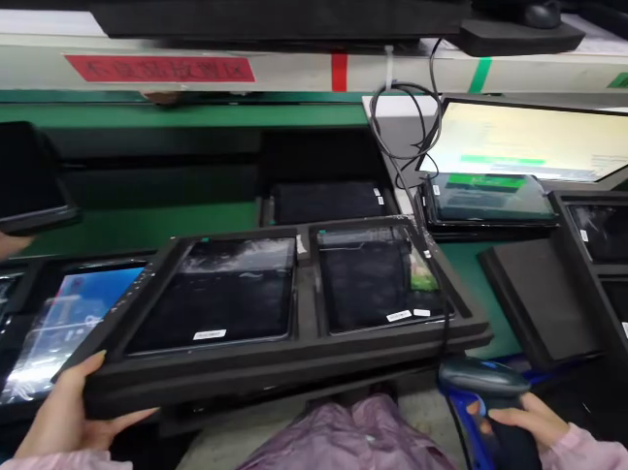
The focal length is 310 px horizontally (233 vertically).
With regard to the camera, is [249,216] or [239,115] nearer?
[249,216]

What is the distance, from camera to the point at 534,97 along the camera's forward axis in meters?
0.349

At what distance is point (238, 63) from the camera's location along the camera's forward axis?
0.290 meters

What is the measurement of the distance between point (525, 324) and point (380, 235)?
1.102 ft

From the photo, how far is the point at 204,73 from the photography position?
30.3 cm

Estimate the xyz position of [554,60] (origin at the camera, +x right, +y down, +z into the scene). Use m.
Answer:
(0.267, -0.261, 0.265)

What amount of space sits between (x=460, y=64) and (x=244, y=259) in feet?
4.491

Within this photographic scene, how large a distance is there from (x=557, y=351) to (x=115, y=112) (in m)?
1.339

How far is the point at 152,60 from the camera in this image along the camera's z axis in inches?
11.54

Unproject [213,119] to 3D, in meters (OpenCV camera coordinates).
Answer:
(-0.288, -0.459, 0.959)

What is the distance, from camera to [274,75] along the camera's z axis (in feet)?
0.984

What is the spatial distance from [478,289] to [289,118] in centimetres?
83.4

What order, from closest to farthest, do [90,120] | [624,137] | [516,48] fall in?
[516,48]
[624,137]
[90,120]

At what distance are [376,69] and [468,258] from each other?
1.713 feet

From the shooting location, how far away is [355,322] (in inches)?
15.61

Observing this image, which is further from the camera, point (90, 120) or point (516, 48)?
point (90, 120)

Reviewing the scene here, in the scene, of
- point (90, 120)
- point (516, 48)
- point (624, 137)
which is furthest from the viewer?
point (90, 120)

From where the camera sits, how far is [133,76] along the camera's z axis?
307 mm

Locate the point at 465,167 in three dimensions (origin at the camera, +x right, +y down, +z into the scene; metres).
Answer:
(0.309, -0.183, 0.567)

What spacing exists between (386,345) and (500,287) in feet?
1.120

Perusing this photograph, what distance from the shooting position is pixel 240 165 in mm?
804

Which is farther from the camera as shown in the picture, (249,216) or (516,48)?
(249,216)

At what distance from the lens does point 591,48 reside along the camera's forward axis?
275mm
